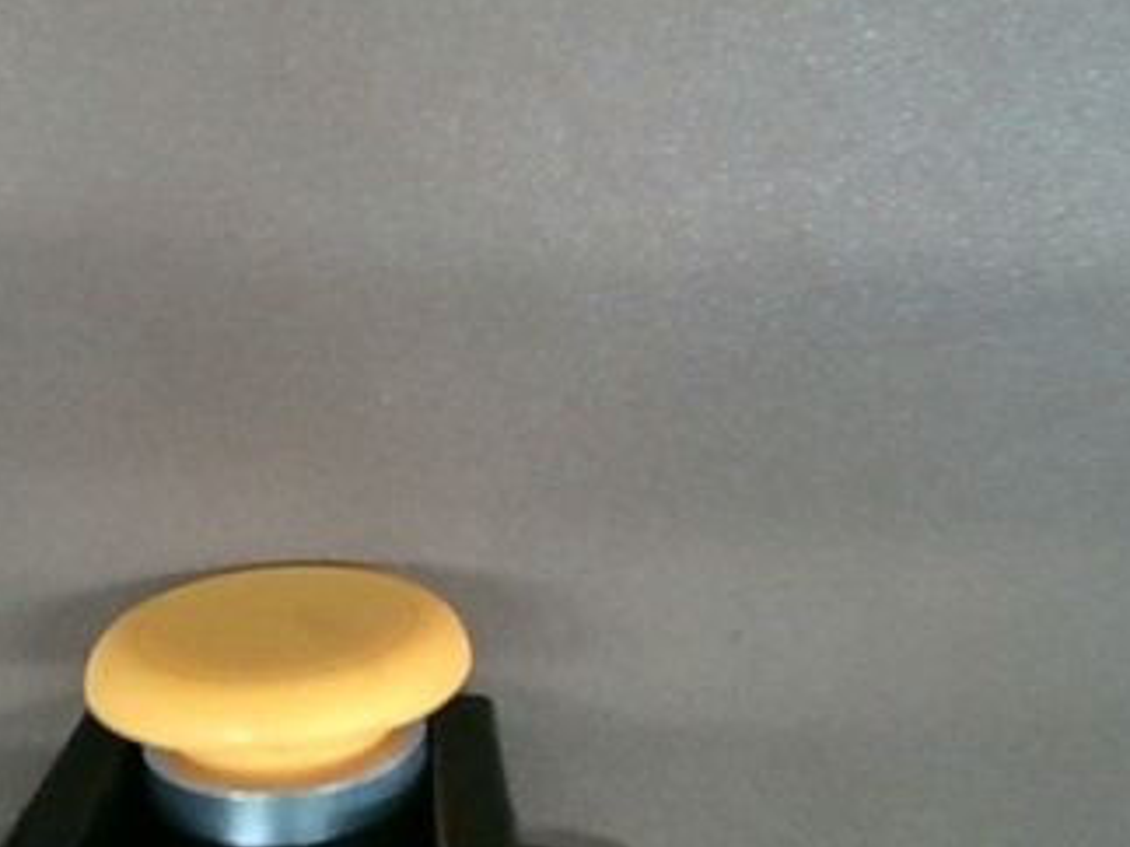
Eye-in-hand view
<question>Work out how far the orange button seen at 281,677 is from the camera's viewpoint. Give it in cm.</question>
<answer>About 12.9 centimeters</answer>
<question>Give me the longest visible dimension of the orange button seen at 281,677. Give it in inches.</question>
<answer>About 1.4 inches</answer>
